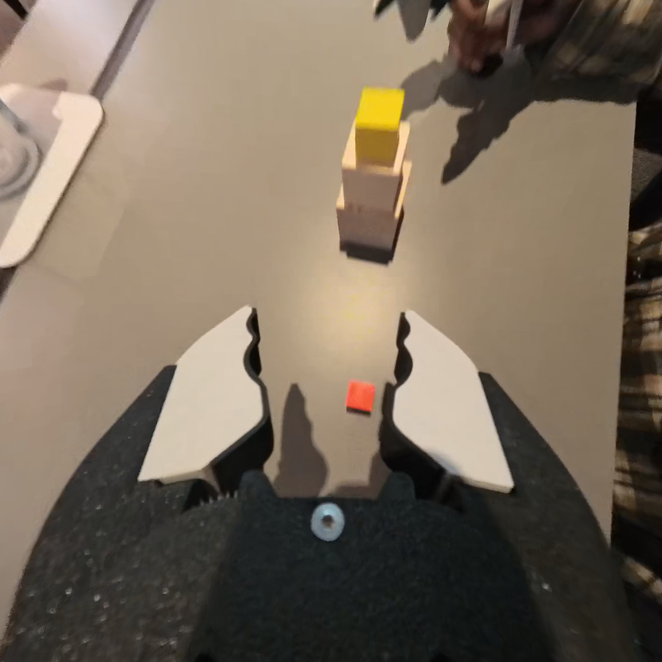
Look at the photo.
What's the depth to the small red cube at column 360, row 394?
8.5 in
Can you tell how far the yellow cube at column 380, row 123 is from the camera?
6.2 in
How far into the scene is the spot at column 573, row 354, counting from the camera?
8.9 in
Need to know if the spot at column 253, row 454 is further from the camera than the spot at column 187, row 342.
Nope
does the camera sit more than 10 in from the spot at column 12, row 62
Yep
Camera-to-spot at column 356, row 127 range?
6.3 in
